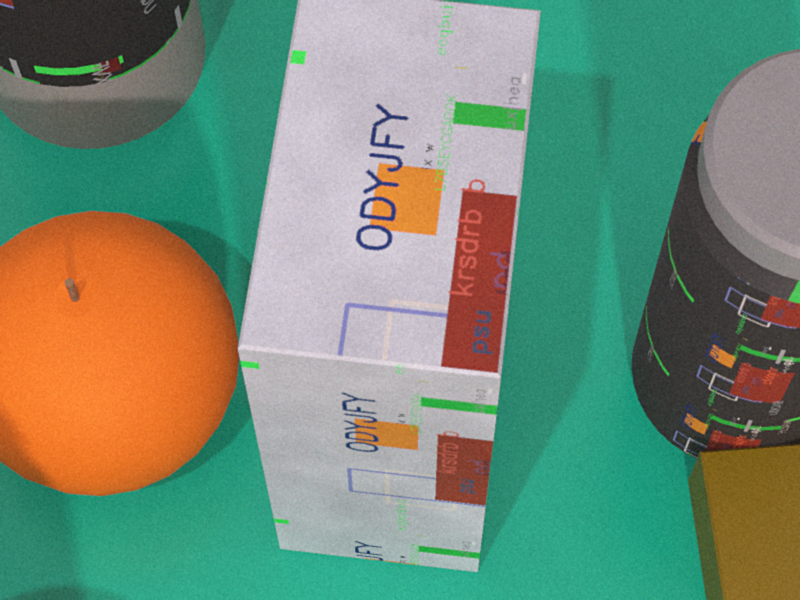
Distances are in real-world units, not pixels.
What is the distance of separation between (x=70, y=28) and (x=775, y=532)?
257mm

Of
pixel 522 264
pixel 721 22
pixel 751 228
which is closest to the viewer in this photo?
pixel 751 228

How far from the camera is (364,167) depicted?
1.450 feet

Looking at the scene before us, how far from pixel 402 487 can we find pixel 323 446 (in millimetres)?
32

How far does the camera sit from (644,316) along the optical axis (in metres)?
0.551

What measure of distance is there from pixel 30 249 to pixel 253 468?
102 millimetres

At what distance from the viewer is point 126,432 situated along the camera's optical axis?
516 mm

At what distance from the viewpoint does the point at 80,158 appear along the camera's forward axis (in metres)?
0.621

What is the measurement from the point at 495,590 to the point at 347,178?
0.560 feet

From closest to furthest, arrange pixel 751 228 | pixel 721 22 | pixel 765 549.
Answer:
pixel 751 228 → pixel 765 549 → pixel 721 22

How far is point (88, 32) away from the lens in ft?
1.840

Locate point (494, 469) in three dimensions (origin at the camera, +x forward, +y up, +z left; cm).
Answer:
(57.5, -5.3, -2.9)

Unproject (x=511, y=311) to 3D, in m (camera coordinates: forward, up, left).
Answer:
(0.597, -0.004, -0.036)

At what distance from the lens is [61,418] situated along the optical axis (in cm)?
51.2

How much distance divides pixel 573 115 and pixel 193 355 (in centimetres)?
17.6

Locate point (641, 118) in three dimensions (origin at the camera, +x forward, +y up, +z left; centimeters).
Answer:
(62.7, 6.1, -8.2)

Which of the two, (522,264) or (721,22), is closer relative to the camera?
(522,264)

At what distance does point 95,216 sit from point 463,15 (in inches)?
5.46

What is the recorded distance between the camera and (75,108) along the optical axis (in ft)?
1.965

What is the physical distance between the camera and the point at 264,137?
625mm

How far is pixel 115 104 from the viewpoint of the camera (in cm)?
60.1

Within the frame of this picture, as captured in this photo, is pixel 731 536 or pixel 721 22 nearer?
pixel 731 536

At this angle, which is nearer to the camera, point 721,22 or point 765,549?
point 765,549
